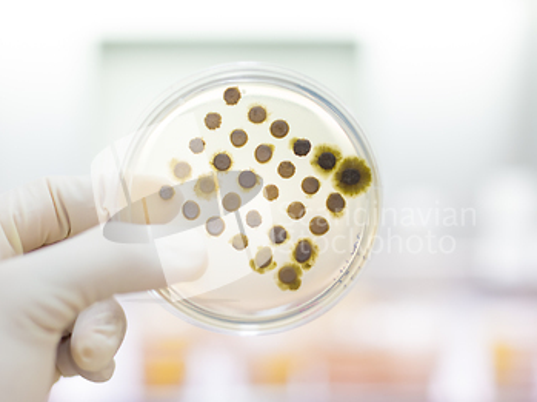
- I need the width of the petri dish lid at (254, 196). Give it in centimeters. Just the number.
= 9.0
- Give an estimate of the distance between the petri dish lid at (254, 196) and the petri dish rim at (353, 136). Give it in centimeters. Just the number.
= 4.0
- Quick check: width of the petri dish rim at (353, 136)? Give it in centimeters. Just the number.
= 9.2
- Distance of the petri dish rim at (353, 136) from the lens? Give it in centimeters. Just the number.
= 20.3
